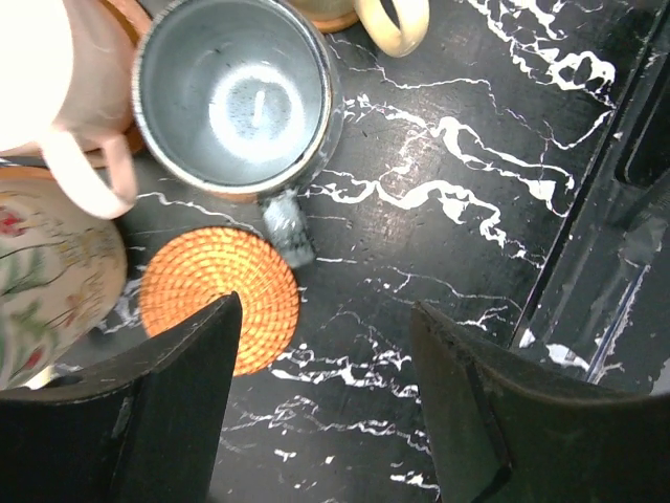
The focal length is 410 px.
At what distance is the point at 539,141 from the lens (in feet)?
0.882

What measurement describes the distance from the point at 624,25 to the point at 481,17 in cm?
9.3

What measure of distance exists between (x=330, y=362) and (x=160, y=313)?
0.401 feet

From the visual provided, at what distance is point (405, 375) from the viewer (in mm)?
303

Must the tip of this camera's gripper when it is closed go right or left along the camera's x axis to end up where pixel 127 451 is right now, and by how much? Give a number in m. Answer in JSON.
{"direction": "left", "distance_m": 0.032}

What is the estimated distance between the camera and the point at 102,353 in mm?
285

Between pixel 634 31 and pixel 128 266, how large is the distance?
1.177 feet

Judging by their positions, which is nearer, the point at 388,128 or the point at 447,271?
the point at 388,128

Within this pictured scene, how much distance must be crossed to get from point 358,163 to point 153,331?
178 mm

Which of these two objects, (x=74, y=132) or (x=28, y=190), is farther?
(x=28, y=190)

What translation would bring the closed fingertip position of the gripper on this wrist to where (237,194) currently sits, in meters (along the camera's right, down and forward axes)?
(-0.036, -0.044, 0.023)

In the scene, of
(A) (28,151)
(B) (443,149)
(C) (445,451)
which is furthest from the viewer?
(B) (443,149)

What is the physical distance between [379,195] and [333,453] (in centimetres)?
20.0

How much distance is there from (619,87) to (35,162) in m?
0.373

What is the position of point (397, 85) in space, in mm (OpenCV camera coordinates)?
(44, -105, 255)

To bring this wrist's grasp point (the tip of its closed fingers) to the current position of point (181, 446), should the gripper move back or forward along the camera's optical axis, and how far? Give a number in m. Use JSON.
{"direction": "back", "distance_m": 0.057}

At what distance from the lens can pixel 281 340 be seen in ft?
0.934

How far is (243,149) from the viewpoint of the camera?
24.1 centimetres

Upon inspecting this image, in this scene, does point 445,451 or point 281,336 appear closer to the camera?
point 445,451

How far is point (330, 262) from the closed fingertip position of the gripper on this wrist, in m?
0.131

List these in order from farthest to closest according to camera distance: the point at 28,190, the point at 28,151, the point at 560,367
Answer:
the point at 560,367
the point at 28,190
the point at 28,151

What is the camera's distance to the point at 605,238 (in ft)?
0.948

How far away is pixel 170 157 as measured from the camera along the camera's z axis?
168 millimetres

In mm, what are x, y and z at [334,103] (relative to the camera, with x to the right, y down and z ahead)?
(3, -64, 173)

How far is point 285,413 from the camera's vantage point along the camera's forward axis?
305 mm

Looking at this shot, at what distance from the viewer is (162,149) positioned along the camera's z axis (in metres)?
0.167

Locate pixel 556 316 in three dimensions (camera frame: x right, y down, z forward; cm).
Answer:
(17.0, 4.6, 30.1)
